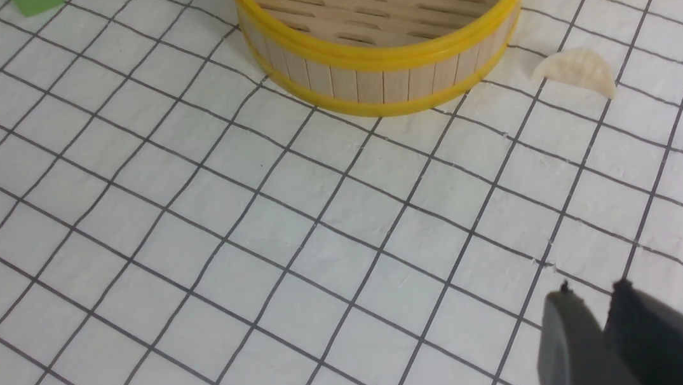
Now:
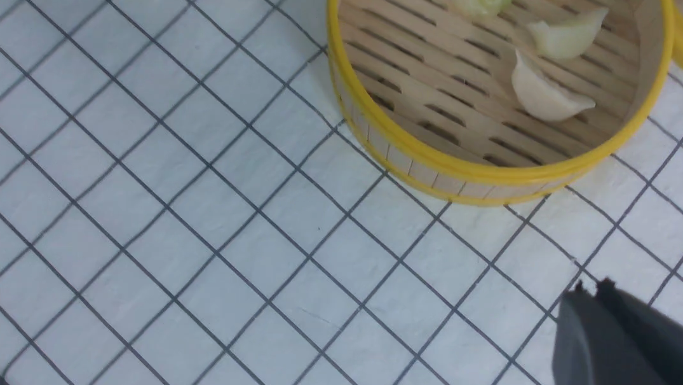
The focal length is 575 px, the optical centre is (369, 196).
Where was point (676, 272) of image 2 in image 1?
[602, 122]
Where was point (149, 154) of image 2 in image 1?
[88, 143]
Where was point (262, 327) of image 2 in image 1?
[222, 263]
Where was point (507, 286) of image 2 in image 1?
[451, 170]
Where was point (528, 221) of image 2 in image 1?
[456, 114]
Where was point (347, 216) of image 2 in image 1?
[286, 150]
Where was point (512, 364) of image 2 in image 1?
[472, 235]
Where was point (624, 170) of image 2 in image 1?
[528, 55]
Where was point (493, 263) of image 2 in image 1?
[432, 155]
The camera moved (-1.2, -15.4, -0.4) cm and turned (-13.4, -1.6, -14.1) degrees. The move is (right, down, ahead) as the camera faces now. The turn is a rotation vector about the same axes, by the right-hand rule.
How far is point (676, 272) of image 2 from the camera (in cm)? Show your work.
Match in image 1: (602, 122)
Lens distortion: small
Without the rotation = (602, 122) rotated by (13.4, 1.6, 14.1) degrees = (661, 45)
Disparity in y = 45 - 272 = -227 px
Pixels from centre = 45 - 196 = -151 px
Depth = (focal length * move down - pixels from centre * move ahead) / disparity = (575 * (-15.4) - (-151) * (-0.4)) / (-227) = (-8855 - 60.4) / (-227) = -8915.4 / (-227) = 39.3 cm
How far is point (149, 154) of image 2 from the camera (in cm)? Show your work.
Match in image 1: (88, 143)
Lens distortion: small
Without the rotation = (88, 143) rotated by (13.4, 1.6, 14.1) degrees = (129, -66)
Disparity in y = -66 - 154 = -220 px
Pixels from centre = -66 - 196 = -262 px
Depth = (focal length * move down - pixels from centre * move ahead) / disparity = (575 * (-15.4) - (-262) * (-0.4)) / (-220) = (-8855 - 104.8) / (-220) = -8959.8 / (-220) = 40.7 cm
